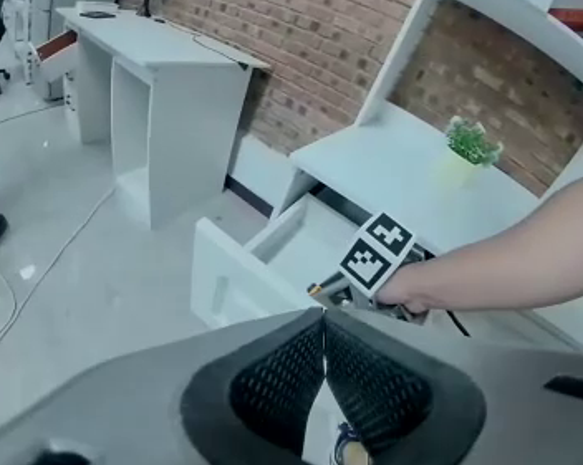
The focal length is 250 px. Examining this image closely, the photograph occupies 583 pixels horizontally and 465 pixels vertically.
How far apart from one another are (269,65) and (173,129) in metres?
0.529

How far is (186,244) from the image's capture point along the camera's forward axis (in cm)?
111.8

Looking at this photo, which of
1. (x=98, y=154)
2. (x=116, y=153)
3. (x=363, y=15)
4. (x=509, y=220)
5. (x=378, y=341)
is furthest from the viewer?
(x=98, y=154)

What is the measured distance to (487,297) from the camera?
0.223 m

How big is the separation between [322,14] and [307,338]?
1.127 meters

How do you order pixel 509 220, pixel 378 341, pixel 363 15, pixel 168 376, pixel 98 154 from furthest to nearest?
1. pixel 98 154
2. pixel 363 15
3. pixel 509 220
4. pixel 378 341
5. pixel 168 376

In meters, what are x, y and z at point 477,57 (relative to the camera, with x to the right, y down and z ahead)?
(0.636, -0.586, 0.582)

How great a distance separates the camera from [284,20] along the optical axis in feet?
2.771

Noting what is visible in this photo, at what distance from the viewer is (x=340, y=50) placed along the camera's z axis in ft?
2.661

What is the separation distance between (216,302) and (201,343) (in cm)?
28.4

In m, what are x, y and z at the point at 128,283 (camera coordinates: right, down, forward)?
(-0.629, 0.214, 0.909)

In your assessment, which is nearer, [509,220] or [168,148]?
[509,220]

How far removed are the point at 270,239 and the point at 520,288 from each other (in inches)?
15.31

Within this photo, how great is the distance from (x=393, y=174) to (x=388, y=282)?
29.2 centimetres

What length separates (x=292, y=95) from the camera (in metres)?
1.015

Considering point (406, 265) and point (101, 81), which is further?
point (101, 81)

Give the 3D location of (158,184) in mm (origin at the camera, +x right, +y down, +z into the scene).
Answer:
(-538, -177, 947)

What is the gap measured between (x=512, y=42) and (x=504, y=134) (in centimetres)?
33.8

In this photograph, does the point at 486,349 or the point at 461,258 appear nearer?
the point at 486,349

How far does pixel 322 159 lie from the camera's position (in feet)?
1.442

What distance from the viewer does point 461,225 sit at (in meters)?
0.447

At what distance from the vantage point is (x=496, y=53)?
542 millimetres

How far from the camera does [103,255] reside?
36.83 inches
